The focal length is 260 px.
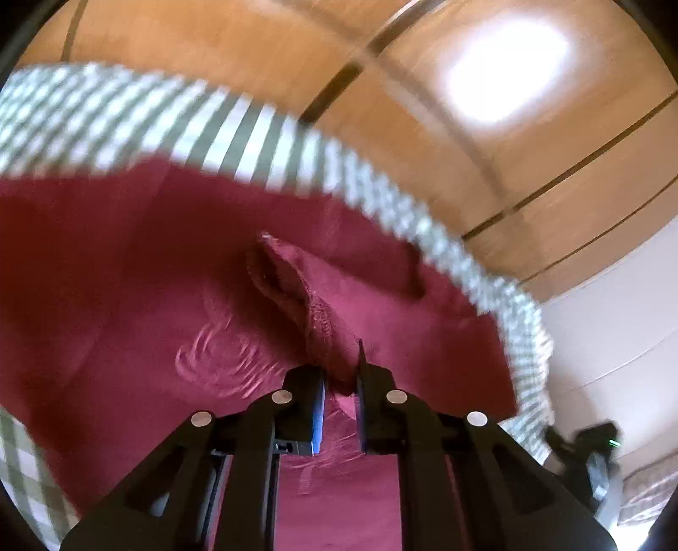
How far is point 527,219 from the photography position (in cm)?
44.6

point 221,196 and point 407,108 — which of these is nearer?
point 221,196

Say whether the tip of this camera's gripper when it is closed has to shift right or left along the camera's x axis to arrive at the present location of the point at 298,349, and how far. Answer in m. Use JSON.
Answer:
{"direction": "left", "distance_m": 0.023}

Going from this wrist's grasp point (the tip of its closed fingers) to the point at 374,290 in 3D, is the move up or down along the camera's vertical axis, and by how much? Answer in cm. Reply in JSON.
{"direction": "up", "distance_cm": 2.8}

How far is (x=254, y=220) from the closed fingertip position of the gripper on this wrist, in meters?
0.095

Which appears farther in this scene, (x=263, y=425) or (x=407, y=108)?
(x=407, y=108)

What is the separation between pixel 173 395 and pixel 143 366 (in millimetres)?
19

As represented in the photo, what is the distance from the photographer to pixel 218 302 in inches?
4.92

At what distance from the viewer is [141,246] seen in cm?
10.4

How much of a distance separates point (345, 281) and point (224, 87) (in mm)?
253

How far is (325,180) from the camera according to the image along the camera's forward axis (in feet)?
0.813

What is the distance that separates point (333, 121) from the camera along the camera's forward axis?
0.918 ft

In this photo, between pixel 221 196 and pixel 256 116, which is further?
pixel 256 116

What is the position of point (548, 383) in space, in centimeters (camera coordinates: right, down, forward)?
(87.6, 42.1, 78.3)

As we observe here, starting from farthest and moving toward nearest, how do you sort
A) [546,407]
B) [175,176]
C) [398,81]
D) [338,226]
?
[546,407] → [398,81] → [338,226] → [175,176]

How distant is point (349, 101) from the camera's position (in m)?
0.257

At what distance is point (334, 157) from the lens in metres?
0.271

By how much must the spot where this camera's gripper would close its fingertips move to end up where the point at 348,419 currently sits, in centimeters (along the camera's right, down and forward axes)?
(0.5, 4.9, 1.5)

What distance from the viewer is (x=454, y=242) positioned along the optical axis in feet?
1.285

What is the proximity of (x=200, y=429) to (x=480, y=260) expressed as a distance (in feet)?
2.146

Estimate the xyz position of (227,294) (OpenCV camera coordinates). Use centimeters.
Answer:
(-5.9, 0.6, 13.0)

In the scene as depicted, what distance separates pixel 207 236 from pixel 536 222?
60.7 cm

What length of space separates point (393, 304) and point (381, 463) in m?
0.129

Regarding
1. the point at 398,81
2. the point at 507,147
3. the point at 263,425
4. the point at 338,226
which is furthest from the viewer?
the point at 507,147

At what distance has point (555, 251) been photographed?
55.5cm

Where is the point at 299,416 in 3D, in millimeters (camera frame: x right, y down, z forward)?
(-13, 41, 73)

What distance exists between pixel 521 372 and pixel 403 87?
63.6 cm
